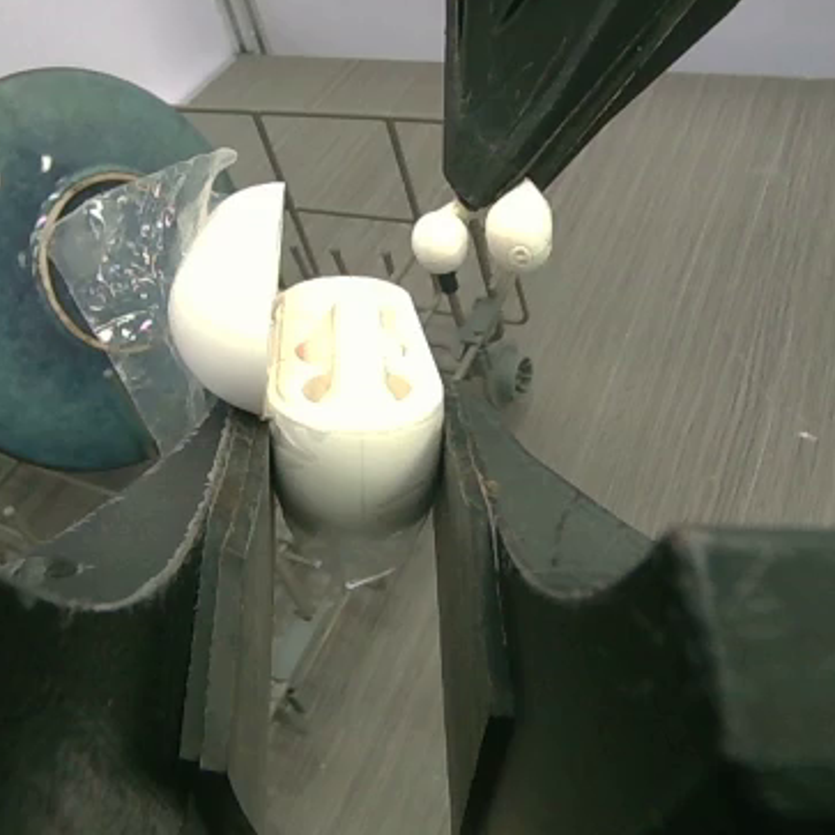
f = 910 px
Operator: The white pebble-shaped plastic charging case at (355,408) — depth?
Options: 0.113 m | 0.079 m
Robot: 0.113 m
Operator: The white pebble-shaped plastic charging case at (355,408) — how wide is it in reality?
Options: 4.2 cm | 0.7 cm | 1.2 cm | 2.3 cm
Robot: 2.3 cm
